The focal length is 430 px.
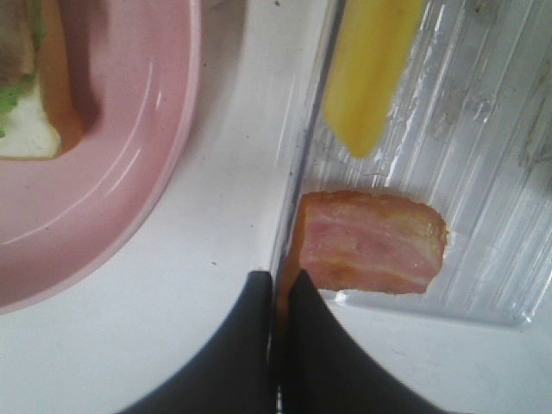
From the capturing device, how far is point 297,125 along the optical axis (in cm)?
15.8

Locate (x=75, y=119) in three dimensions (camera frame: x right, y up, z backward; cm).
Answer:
(-6.5, 2.3, -14.1)

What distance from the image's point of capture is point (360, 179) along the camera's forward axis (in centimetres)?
16.7

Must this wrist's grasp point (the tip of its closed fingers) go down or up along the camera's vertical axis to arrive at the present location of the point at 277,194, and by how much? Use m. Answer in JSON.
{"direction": "up", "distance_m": 0.030}

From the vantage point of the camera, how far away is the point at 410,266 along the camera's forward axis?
0.173 m

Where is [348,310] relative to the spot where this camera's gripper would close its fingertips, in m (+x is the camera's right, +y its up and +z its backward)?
(0.032, -0.022, -0.072)

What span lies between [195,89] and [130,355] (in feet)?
0.454

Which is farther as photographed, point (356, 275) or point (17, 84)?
point (356, 275)

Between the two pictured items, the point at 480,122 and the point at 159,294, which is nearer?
the point at 480,122

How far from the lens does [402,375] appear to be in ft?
0.688

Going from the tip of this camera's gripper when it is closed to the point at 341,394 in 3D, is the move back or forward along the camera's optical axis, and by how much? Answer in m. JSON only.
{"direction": "back", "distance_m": 0.056}

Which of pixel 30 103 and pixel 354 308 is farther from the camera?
pixel 354 308

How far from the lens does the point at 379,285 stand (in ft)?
0.586

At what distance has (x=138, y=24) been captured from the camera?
138 millimetres

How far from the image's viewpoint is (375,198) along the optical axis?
6.50 inches

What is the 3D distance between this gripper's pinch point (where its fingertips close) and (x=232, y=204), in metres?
0.059

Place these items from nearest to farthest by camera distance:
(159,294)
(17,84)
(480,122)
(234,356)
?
1. (234,356)
2. (17,84)
3. (480,122)
4. (159,294)

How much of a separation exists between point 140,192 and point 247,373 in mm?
89

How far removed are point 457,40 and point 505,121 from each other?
0.036 metres

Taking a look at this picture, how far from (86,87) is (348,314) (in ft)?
0.459

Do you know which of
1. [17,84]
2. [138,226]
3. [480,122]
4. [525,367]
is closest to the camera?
[17,84]

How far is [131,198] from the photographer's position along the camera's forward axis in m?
0.147

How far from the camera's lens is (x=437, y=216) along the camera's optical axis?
0.167 m

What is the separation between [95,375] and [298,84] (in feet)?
0.531

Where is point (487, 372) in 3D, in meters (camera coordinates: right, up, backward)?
(0.102, -0.088, -0.211)

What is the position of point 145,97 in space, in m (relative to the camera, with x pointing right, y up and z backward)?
(-0.044, 0.031, -0.146)

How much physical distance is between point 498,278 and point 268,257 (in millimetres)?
100
